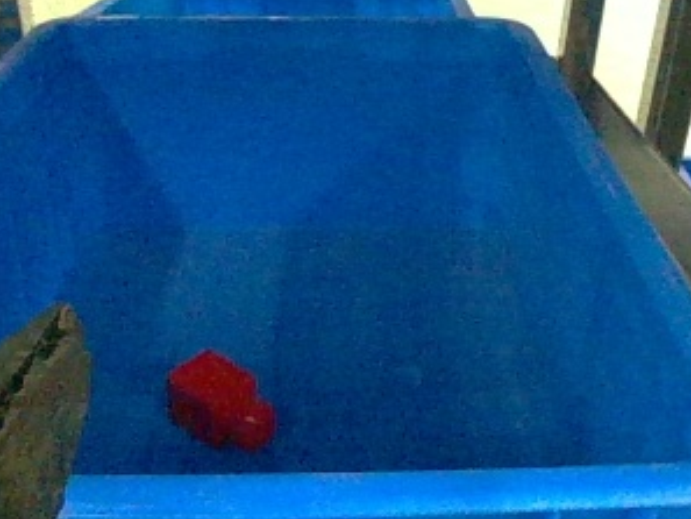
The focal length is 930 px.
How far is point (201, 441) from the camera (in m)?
0.489
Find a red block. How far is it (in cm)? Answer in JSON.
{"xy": [219, 396], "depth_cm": 47.7}
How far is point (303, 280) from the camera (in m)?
0.641
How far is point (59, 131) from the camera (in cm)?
60.1
